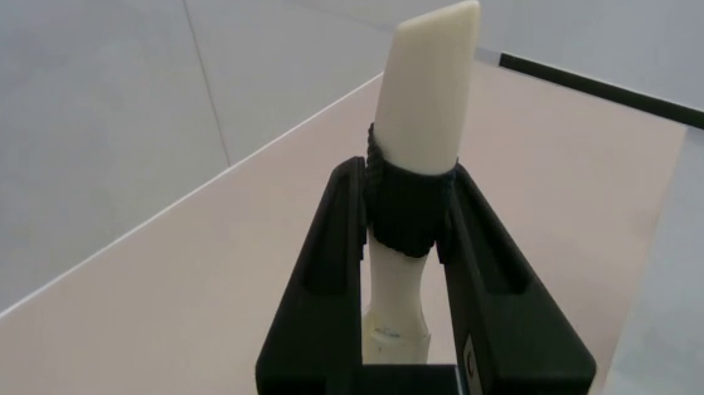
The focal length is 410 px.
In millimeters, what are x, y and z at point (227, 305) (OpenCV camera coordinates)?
(-155, 135, 521)

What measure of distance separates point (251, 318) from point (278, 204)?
179 millimetres

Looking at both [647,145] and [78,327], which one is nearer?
[78,327]

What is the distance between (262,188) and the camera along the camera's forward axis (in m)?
0.641

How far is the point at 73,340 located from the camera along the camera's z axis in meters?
0.479

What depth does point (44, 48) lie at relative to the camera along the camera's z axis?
387 millimetres

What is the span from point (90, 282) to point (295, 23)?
445 millimetres

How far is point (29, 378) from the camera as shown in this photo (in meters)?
0.452

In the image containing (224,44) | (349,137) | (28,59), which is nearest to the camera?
(28,59)

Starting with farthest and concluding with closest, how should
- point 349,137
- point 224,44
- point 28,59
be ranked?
1. point 349,137
2. point 224,44
3. point 28,59

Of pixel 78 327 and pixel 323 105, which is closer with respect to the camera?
pixel 78 327

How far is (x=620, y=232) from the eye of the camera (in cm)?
62.2

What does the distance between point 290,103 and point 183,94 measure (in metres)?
0.199

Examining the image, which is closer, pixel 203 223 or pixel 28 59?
pixel 28 59

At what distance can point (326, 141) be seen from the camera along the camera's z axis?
28.36 inches

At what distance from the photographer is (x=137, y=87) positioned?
0.468 meters

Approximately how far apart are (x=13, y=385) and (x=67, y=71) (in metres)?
0.334

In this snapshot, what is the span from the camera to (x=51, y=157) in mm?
428

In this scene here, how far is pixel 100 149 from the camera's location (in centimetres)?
46.4

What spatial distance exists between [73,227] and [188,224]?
0.458 ft

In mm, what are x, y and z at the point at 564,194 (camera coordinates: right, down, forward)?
(355, -5, 669)

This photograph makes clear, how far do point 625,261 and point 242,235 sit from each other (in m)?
0.554

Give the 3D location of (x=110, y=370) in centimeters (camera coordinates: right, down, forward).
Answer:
(-26.6, 19.1, 46.2)
